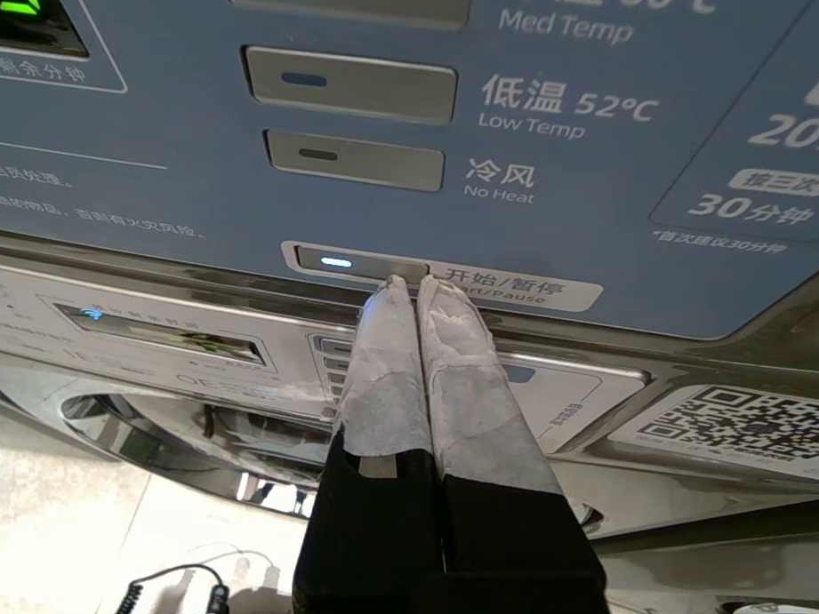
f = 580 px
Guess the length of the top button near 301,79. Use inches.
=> approx. 1.1 in
